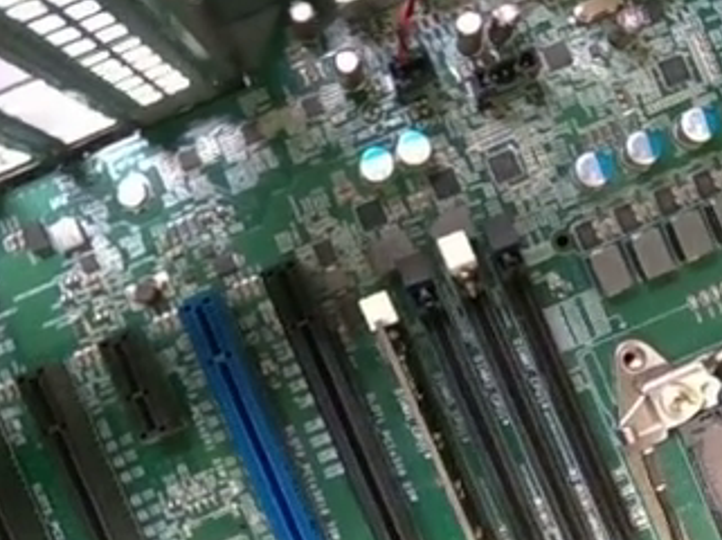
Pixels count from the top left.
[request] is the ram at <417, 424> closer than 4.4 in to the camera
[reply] No.
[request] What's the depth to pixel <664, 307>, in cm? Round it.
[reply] It's 20 cm away.
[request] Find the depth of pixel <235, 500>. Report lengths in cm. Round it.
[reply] 21 cm, roughly.
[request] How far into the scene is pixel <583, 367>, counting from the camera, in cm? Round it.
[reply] Its depth is about 21 cm.
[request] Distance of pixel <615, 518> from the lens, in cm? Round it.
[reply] The depth is 20 cm.
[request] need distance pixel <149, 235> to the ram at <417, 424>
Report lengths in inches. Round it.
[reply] The distance is about 3 in.
